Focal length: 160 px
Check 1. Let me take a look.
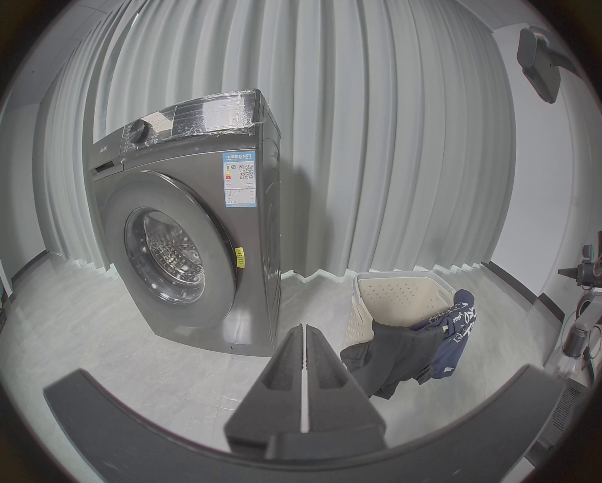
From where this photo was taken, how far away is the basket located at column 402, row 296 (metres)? 0.59m.
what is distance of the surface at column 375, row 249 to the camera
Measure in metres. 1.10m.
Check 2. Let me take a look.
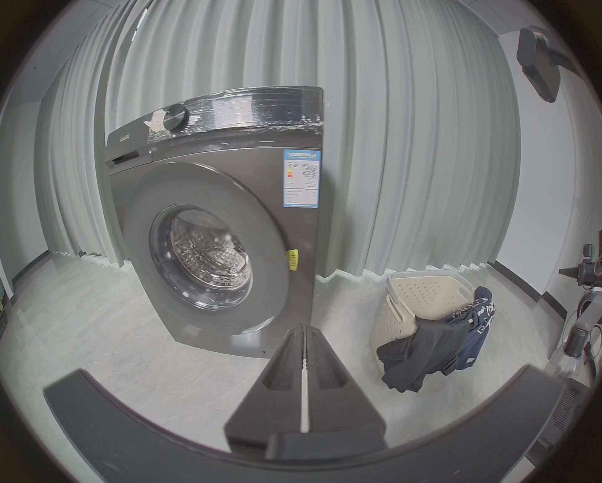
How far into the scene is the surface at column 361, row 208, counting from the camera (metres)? 0.92m.
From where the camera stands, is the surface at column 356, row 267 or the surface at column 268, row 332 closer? The surface at column 268, row 332.
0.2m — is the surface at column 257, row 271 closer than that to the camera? No.
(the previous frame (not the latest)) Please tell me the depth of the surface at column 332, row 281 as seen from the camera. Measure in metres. 1.06m.
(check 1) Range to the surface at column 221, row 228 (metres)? 0.34m.
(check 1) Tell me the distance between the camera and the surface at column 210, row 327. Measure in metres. 0.48m.
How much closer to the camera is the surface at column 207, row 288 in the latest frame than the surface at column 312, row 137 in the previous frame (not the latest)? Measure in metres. 0.26m.
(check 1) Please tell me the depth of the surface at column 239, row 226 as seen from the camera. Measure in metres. 0.34m.
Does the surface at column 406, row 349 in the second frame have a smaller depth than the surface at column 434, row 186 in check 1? Yes.
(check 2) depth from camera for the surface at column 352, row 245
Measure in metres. 1.03m.
